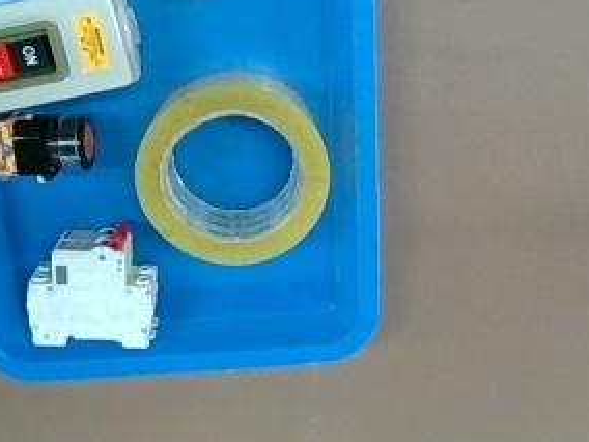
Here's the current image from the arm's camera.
[request] How far off is the tray at (351, 96) from whoever took this picture?
a. 0.228 m b. 0.474 m
[reply] b. 0.474 m
[request] What's the depth of pixel (542, 405) in this frame?
a. 1.884 m b. 0.591 m c. 3.363 m d. 1.055 m
[reply] b. 0.591 m
[request] What's the range from the camera to pixel (11, 405)?
a. 0.563 m b. 0.379 m
[reply] a. 0.563 m
[request] Distance of pixel (185, 229) relative to the tray at (351, 96)?
a. 0.125 m b. 0.082 m
[reply] a. 0.125 m
